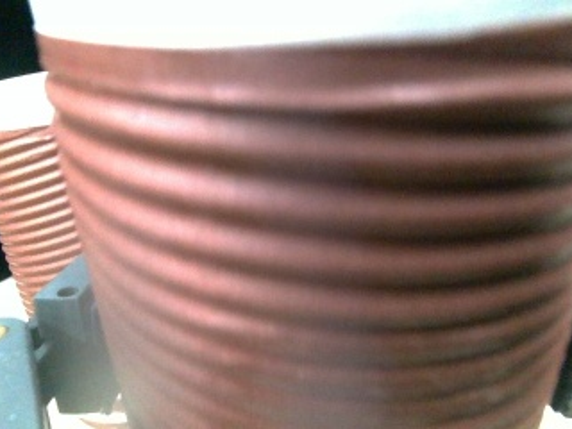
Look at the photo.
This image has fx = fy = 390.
camera depth of the spot at pixel x=395, y=95: 4.1 centimetres.
camera depth of the spot at pixel x=274, y=240: 4.6 centimetres.
camera depth of the spot at pixel x=9, y=304: 40.7 centimetres.
